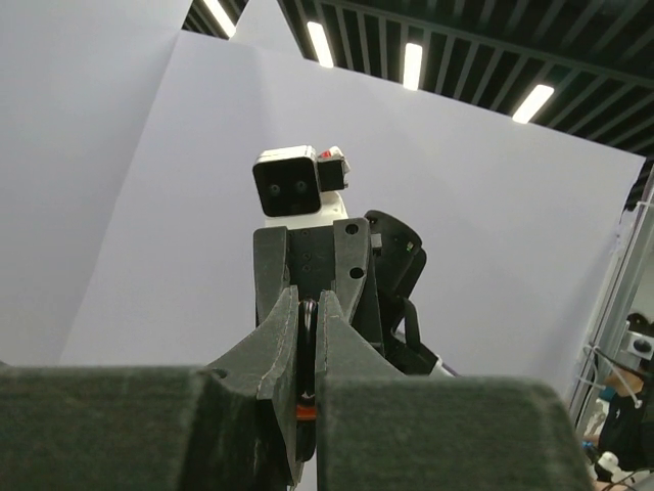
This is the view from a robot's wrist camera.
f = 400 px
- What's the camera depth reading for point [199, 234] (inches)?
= 34.7
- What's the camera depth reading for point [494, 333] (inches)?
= 29.6
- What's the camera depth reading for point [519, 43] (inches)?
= 121.6
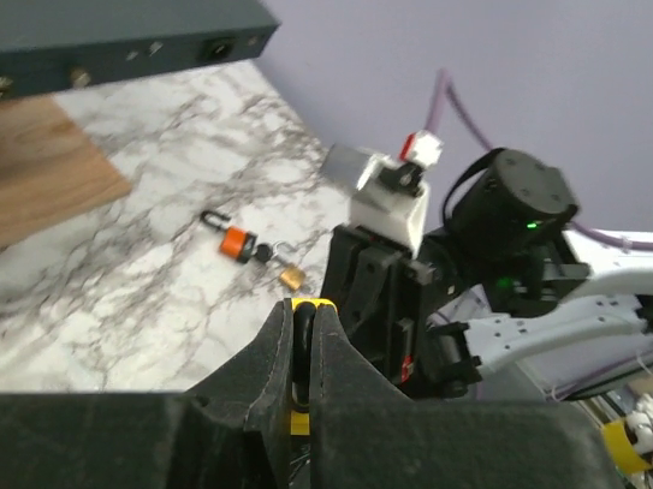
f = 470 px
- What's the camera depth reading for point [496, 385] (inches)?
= 32.2
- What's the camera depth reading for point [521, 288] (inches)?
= 14.7
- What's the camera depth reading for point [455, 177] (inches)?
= 33.2
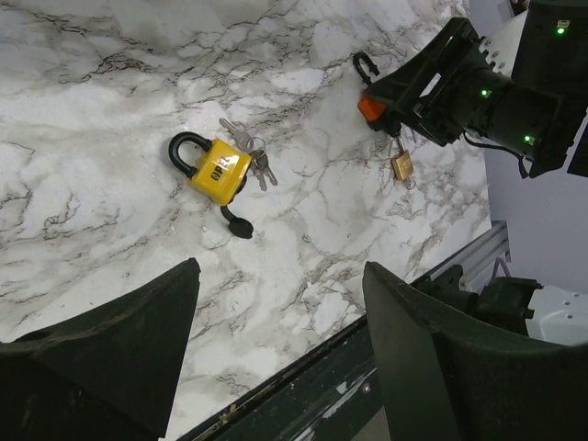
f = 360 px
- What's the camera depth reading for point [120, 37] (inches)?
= 10.6
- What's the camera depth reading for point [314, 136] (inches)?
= 15.8
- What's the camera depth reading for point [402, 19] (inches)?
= 20.0
